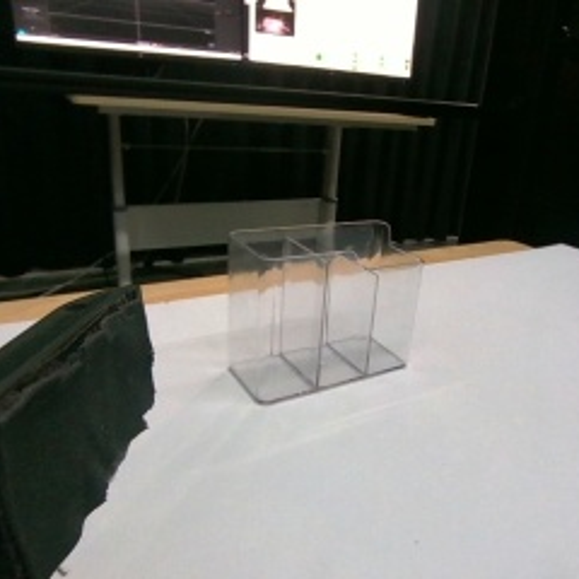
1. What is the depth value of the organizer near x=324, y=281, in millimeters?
~334 mm.
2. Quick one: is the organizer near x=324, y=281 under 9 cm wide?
No.
